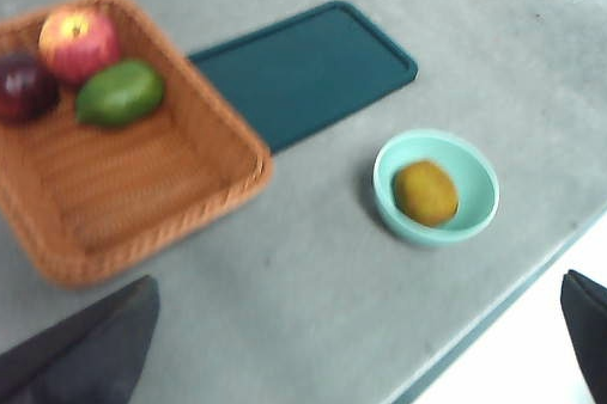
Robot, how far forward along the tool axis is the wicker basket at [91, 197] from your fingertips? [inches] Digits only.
13.1

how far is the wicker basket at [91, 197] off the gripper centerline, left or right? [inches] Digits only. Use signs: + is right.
-9.4

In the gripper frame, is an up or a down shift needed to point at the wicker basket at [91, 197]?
down

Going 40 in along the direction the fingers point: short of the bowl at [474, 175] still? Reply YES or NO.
NO.

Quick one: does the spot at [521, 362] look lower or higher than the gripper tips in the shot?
Lower.

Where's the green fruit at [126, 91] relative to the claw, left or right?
left

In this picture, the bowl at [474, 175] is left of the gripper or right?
right

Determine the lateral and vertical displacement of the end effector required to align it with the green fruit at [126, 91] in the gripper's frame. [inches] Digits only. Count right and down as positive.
-8.6, 1.9

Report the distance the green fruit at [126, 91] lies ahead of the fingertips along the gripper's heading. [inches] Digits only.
15.1

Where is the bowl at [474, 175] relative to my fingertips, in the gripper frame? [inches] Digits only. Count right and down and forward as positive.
4.3, 5.3, 15.5

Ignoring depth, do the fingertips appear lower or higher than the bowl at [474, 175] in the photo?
Lower.

